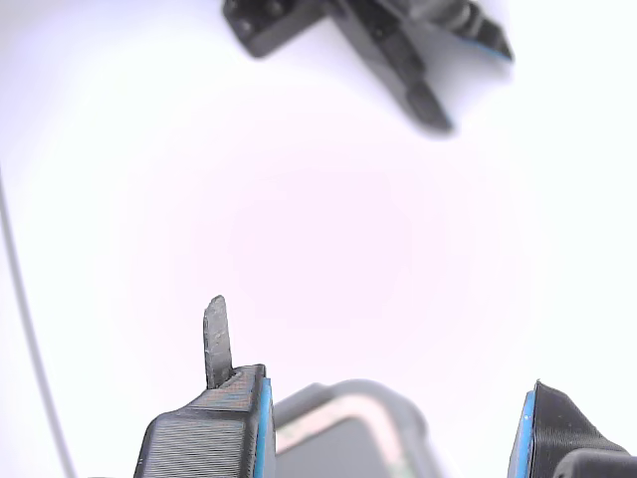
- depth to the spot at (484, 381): 38.2 cm
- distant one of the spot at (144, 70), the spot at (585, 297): the spot at (144, 70)
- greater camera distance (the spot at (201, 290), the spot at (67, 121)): the spot at (67, 121)
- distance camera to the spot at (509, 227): 40.1 cm
